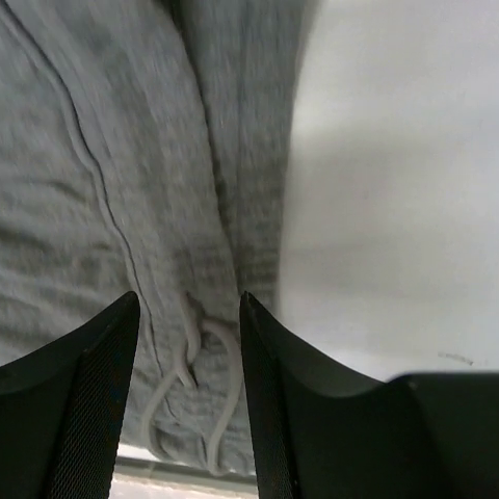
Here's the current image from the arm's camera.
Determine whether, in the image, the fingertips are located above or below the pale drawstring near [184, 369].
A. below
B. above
B. above

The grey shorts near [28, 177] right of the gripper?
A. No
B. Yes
A. No

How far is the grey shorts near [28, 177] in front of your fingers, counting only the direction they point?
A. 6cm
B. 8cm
A. 6cm

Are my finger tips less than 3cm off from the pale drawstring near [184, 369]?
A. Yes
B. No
B. No

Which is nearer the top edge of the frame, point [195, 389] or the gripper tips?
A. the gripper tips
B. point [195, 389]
A. the gripper tips

